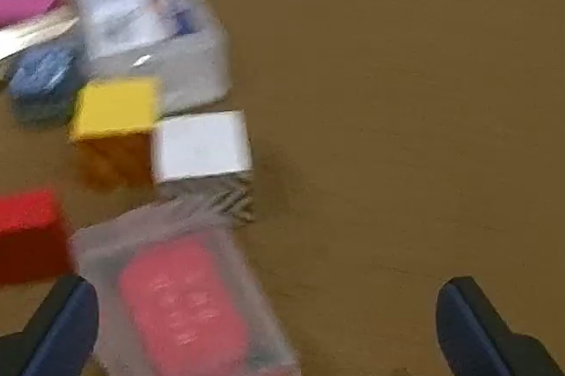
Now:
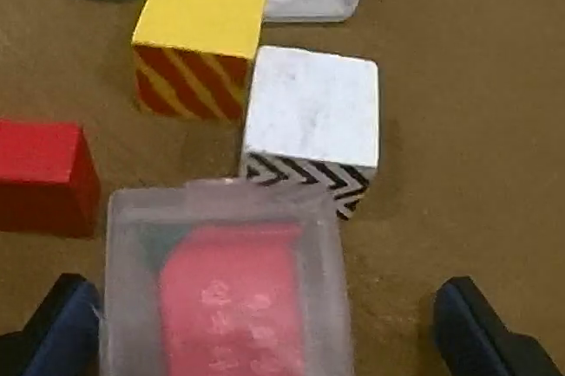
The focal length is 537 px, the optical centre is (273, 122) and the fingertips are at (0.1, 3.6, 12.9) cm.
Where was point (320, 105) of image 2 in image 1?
[205, 143]
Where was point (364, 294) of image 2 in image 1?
[270, 265]
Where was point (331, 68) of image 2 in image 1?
[209, 120]
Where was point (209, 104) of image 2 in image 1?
[136, 169]
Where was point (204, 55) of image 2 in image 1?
[125, 135]
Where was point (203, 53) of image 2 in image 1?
[123, 133]
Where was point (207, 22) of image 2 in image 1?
[122, 112]
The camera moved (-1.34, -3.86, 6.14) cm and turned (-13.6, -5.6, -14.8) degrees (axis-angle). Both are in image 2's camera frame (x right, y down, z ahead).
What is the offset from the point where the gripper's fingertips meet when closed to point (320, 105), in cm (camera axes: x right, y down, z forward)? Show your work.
In image 1: (205, 143)
Lens distortion: small
With the camera's turn undone = (205, 143) rotated by (13.6, 5.6, 14.8) degrees = (270, 4)
Disparity in y = 4 − 105 = -101 px
Pixels from centre = 4 − 122 = -118 px
Depth = (focal length × move down − pixels from centre × move ahead) / disparity = (537 × (-3.86) − (-118) × 6.14) / (-101) = (-2072.82 − (-724.52)) / (-101) = -1348.3 / (-101) = 13.3 cm
Right of the camera = (x − centre x) × depth / focal length = (320 − 273) × 13.3 / 537 = 1.2 cm
Down from the camera = (y − centre y) × depth / focal length = (105 − 122) × 13.3 / 537 = -0.4 cm
From the fingertips = (right, down, depth) − fingertips = (1.2, -0.4, 13.3) − (0.1, 3.6, 12.9) = (1.1, -4.0, 0.4) cm
Between the fingers? no
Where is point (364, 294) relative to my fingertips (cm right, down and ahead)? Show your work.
In image 1: (270, 265)
Lens distortion: small
With the camera's turn undone = (270, 265) rotated by (13.6, 5.6, 14.8) degrees = (302, 137)
Disparity in y = 137 − 294 = -157 px
Pixels from centre = 137 − 122 = 15 px
Depth = (focal length × move down − pixels from centre × move ahead) / disparity = (537 × (-3.86) − 15 × 6.14) / (-157) = (-2072.82 − 92.1) / (-157) = -2164.92 / (-157) = 13.8 cm
Right of the camera ≈ 2.5 cm
Down from the camera ≈ 4.7 cm
From the fingertips = (right, down, depth) − fingertips = (2.5, 4.7, 13.8) − (0.1, 3.6, 12.9) = (2.4, 1.1, 0.9) cm
Between the fingers? maybe
